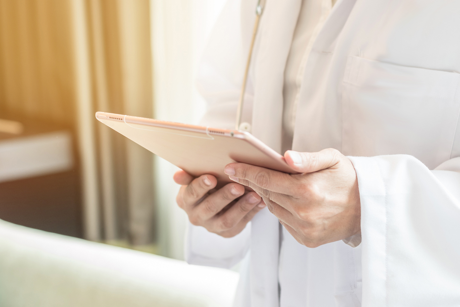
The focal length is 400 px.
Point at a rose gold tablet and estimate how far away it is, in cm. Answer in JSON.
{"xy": [196, 145], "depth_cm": 43.2}
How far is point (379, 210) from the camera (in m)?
0.431
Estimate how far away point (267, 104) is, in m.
0.641
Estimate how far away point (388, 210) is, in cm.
43.3
